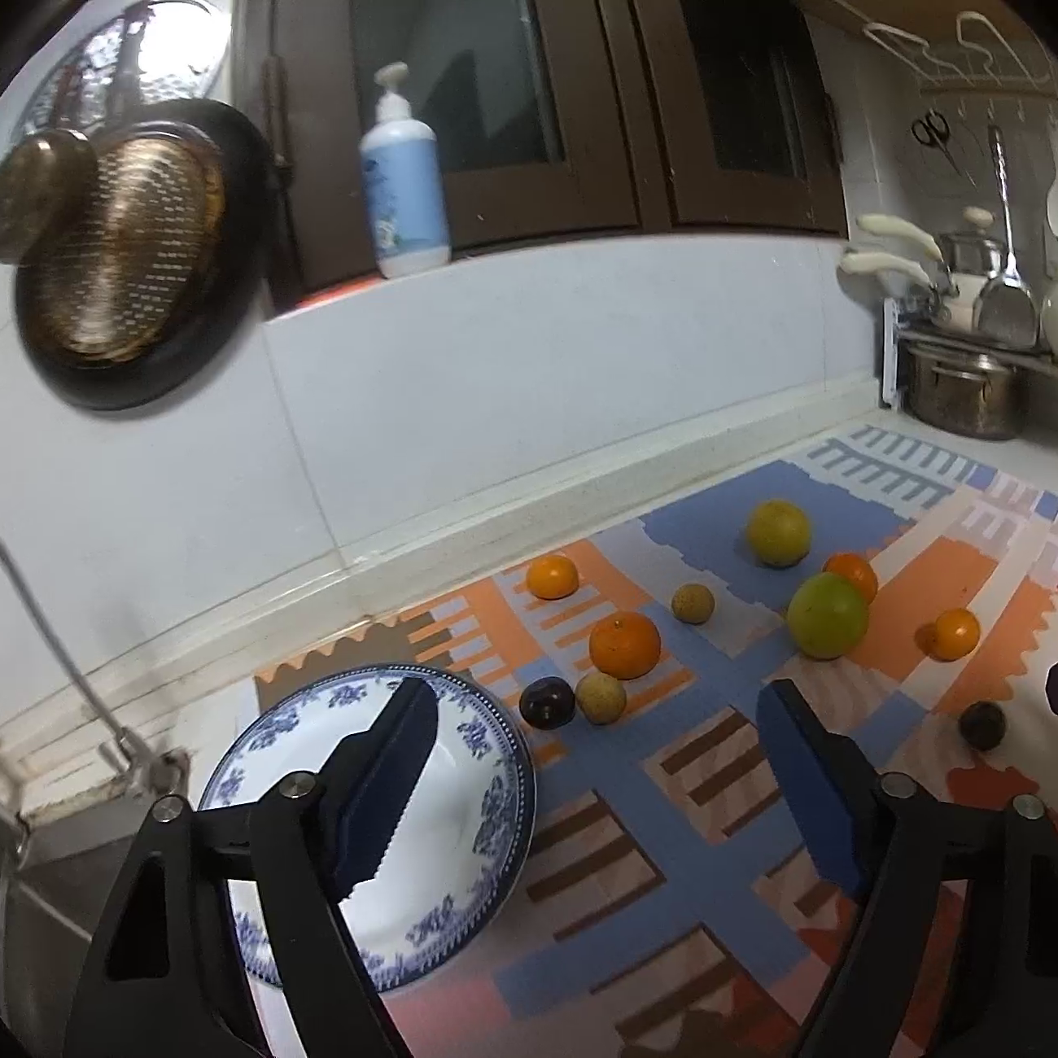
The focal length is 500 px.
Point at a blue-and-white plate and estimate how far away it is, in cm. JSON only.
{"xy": [460, 846], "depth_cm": 19.7}
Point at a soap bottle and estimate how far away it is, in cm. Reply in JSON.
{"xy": [400, 163], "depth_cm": 26.0}
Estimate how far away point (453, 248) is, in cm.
36.5
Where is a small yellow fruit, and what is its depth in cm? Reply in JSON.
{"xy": [600, 696], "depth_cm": 25.1}
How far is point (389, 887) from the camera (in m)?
0.180
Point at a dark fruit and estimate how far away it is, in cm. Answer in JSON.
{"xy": [550, 699], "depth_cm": 25.4}
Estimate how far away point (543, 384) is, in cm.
39.2
